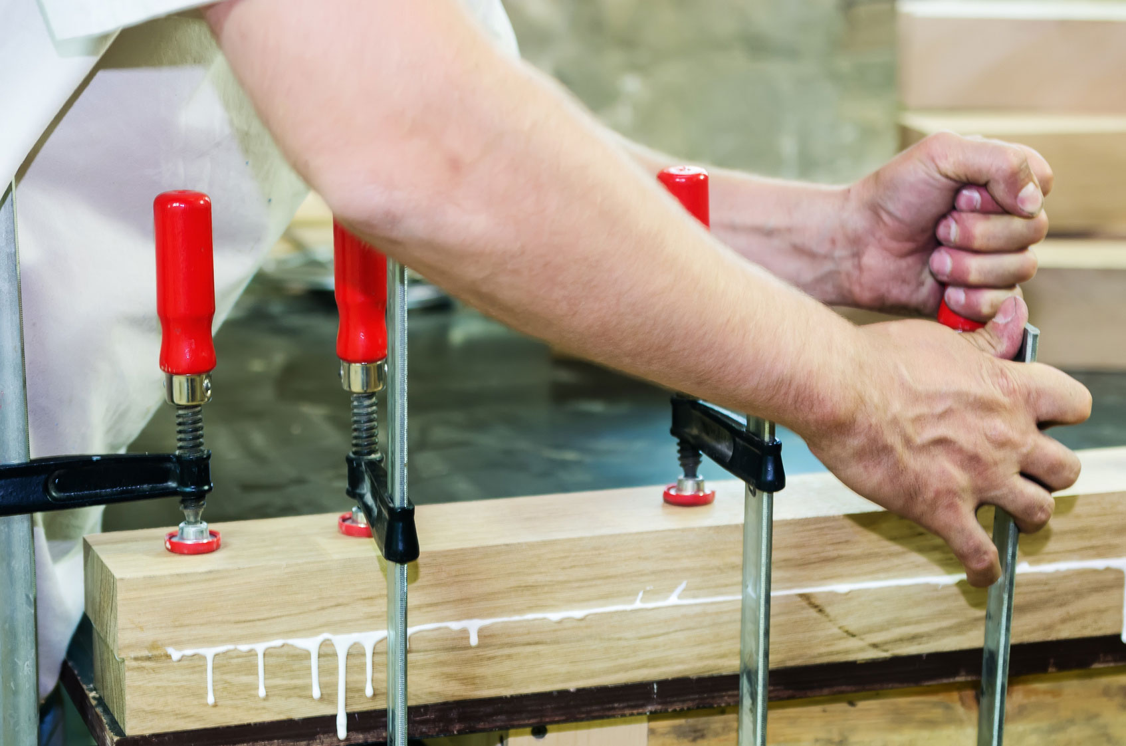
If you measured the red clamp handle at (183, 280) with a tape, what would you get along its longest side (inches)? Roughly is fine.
~5 in
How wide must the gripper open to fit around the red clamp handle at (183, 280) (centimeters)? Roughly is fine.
~4 cm
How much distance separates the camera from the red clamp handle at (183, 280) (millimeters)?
~1106 mm
